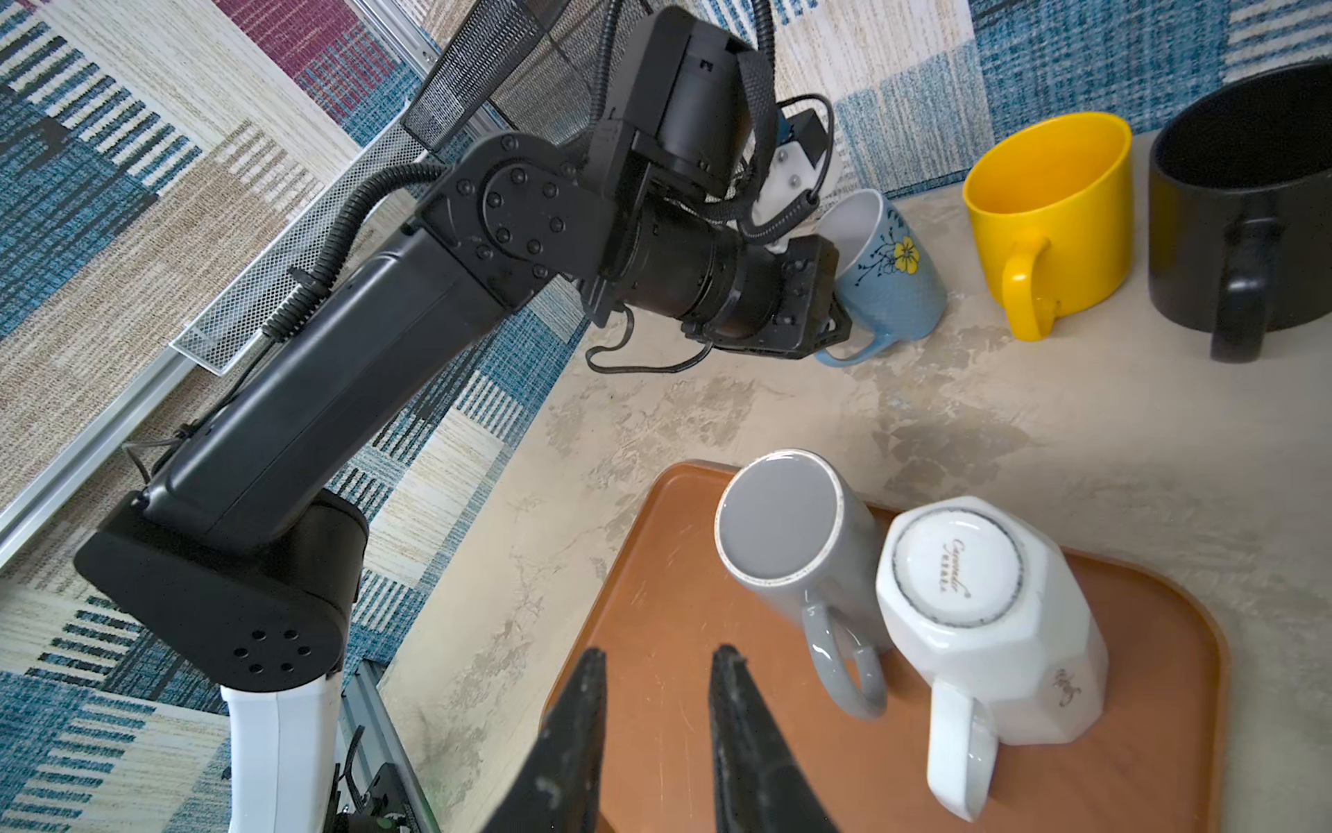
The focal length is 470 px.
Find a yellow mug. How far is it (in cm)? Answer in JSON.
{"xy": [1056, 282], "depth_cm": 29.9}
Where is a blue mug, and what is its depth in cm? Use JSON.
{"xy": [890, 290], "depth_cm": 34.1}
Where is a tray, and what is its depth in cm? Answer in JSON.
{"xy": [1135, 776], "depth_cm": 20.3}
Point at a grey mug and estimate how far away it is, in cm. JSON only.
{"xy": [798, 533], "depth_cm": 23.8}
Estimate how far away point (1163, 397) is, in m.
0.269
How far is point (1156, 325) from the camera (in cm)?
29.0
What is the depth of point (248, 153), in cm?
58.6
